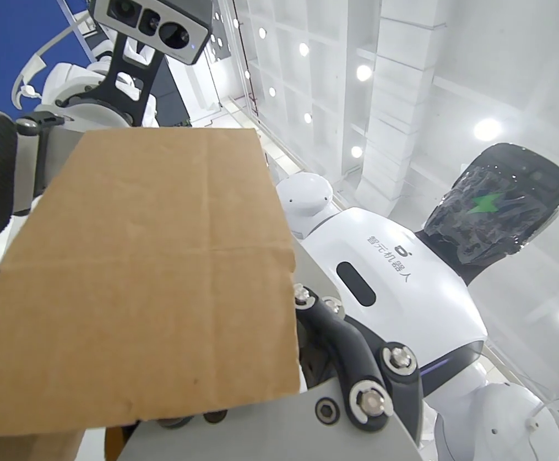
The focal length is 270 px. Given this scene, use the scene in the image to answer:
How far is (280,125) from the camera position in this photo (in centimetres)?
737.4

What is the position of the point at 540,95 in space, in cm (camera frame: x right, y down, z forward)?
(287.0, -147.9, 272.4)

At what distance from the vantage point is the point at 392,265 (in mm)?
355

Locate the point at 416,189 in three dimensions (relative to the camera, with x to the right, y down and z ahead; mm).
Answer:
(2493, -753, 4838)

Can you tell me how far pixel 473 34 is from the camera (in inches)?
116.27

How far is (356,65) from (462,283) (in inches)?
196.95

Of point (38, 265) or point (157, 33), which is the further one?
point (157, 33)

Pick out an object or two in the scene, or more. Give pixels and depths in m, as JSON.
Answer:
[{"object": "carton", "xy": [146, 271], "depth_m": 0.063}]

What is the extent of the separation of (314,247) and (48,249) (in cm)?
37.7

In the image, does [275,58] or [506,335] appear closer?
[506,335]

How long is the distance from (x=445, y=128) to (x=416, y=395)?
4.736 metres

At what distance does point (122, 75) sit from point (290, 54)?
649.9 centimetres

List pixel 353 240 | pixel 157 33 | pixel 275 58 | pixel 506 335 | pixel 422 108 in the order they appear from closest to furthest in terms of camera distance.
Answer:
pixel 157 33, pixel 353 240, pixel 422 108, pixel 506 335, pixel 275 58

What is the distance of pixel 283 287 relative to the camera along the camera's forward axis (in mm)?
65

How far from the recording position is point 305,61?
17.350 ft

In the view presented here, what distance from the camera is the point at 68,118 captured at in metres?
0.155

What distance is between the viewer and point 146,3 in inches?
5.20

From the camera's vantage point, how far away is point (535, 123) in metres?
2.899
